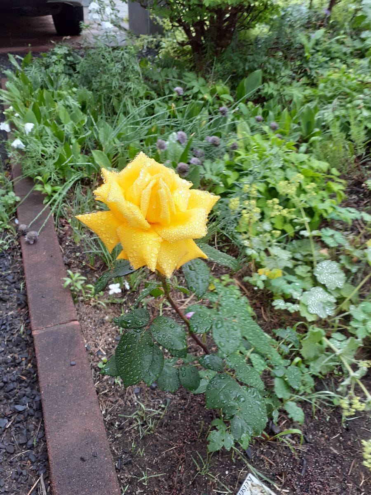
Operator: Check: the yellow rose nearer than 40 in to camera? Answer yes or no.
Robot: Yes.
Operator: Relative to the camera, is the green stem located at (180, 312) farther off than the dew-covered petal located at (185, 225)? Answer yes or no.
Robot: Yes.
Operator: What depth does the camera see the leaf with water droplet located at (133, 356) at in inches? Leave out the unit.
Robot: 18.7
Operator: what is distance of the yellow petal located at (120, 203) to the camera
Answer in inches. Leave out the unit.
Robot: 15.6
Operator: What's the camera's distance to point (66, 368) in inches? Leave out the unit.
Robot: 27.5
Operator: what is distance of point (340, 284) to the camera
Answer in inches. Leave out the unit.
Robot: 29.8
